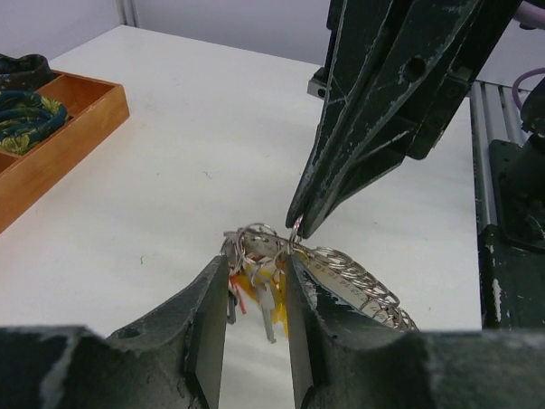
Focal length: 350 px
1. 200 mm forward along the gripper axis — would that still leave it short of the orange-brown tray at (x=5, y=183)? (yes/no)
No
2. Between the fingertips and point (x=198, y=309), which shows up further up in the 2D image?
The fingertips
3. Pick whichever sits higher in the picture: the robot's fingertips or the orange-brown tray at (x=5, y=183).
The orange-brown tray at (x=5, y=183)
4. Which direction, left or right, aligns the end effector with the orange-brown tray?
Left
